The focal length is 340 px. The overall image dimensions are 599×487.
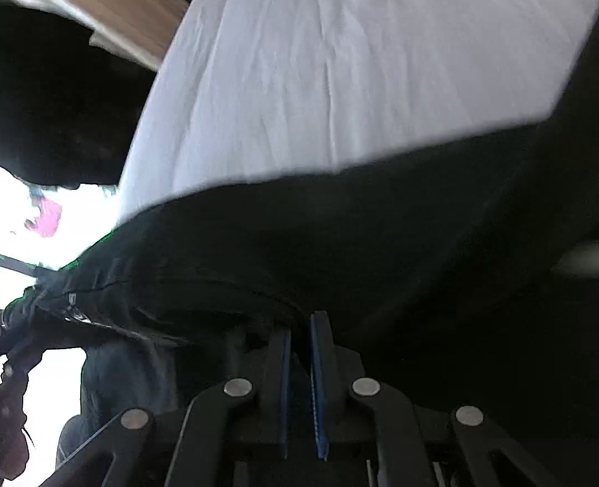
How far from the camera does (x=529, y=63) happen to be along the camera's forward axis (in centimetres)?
14.1

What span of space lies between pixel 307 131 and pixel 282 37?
0.123 meters

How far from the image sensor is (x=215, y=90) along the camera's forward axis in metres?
0.291

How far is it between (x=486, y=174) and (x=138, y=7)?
1.673 m

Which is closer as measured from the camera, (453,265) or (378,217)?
(453,265)

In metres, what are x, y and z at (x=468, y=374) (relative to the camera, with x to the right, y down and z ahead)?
(0.075, 0.058, 0.129)

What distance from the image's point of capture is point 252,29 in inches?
11.72

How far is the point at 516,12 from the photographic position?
15.1 cm

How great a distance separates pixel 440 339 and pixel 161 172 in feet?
0.906

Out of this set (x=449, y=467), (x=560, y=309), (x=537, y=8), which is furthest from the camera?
(x=537, y=8)

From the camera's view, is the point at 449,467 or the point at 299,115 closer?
the point at 449,467

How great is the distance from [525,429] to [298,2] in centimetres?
37.1

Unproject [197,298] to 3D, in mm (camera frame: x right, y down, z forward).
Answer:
(-43, 23, 138)

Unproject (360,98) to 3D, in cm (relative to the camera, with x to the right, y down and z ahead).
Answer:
(3.9, -9.1, 19.8)

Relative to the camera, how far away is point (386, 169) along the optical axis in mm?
178

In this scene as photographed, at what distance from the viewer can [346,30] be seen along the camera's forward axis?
22.3cm

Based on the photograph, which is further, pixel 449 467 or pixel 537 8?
pixel 537 8

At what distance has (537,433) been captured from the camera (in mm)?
103

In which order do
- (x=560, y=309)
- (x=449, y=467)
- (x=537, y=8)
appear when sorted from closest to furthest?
(x=449, y=467)
(x=560, y=309)
(x=537, y=8)

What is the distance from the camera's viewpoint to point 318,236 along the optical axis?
182 mm

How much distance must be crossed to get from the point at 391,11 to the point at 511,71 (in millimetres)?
111

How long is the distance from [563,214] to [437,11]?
16.7cm

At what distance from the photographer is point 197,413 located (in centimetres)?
6.9
